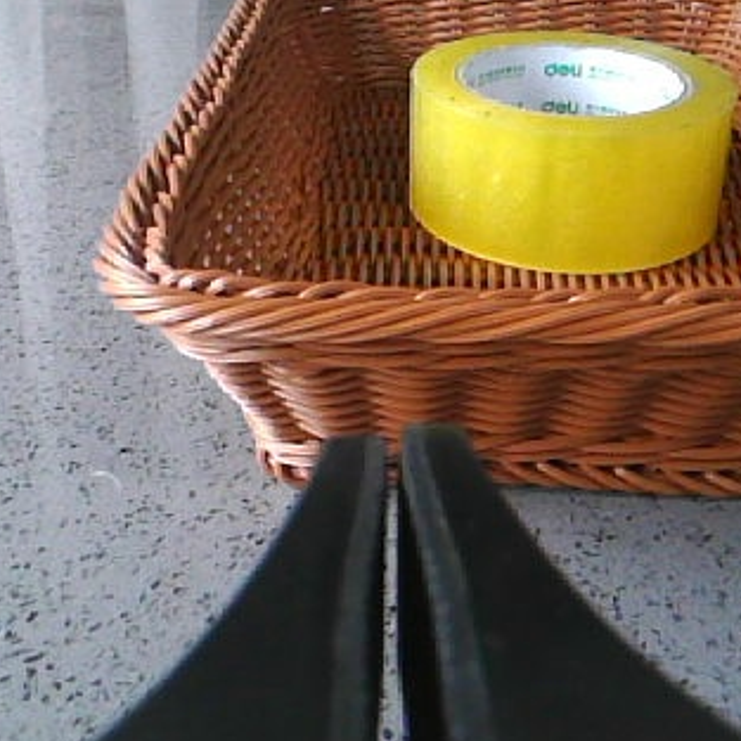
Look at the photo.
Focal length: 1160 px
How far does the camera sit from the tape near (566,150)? The camera is 362 millimeters from the tape near (566,150).
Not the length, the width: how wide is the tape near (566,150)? 107 millimeters, roughly.
